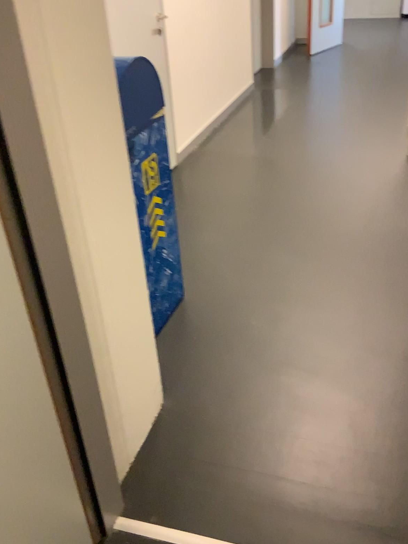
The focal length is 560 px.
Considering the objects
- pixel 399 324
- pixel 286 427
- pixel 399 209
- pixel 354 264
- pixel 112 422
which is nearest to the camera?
pixel 112 422

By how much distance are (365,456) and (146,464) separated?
0.69m

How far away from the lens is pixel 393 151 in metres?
4.11

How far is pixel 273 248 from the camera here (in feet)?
9.79

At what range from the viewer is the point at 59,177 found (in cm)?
118

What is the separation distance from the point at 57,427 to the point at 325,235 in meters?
2.17

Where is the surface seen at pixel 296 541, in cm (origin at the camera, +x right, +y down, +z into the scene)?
(25, 73, 152)

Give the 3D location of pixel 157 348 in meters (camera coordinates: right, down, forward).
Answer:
(-0.19, 0.31, 2.26)

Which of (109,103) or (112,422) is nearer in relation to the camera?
(109,103)

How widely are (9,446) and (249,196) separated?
109 inches

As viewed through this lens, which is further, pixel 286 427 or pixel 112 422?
pixel 286 427

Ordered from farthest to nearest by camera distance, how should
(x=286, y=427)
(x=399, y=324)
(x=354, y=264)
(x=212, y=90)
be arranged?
(x=212, y=90) > (x=354, y=264) > (x=399, y=324) > (x=286, y=427)

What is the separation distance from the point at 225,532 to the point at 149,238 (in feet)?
3.55

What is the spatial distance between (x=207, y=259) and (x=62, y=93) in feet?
5.83

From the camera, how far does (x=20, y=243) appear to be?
1.06 m

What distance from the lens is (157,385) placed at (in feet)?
6.34

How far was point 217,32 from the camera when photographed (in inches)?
185

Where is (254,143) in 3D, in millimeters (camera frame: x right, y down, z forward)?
(411, -1046, 4531)

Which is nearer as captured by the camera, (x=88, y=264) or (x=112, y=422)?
(x=88, y=264)

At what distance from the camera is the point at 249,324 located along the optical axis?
2406 millimetres

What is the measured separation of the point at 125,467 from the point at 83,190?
0.88 m

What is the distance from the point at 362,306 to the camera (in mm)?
2470

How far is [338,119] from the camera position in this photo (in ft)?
16.0
